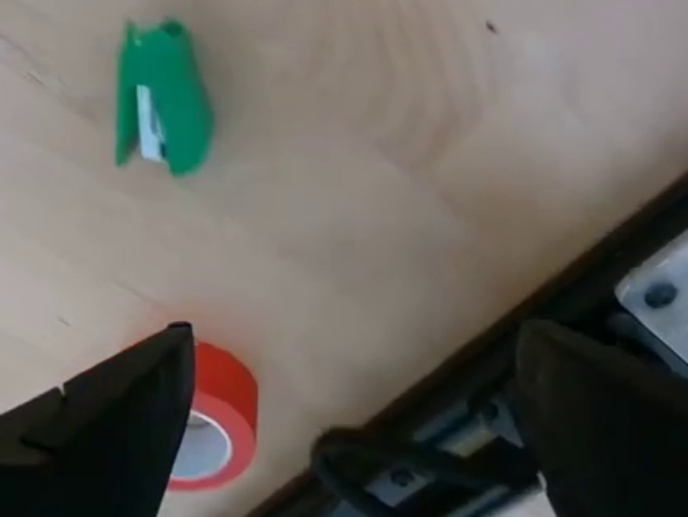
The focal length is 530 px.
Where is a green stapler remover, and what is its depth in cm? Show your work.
Location: (160, 100)
Edge pixels: (163, 162), (166, 21)
Span in pixels = √((166 - 163)² + (162 - 21)²) = 141 px
True span ≈ 3.6 cm
Depth = focal length · true span / span in pixels = 530 · 3.6 / 141 = 13.5 cm
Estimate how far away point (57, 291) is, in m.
0.18
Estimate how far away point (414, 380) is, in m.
0.21
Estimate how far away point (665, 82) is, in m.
0.15
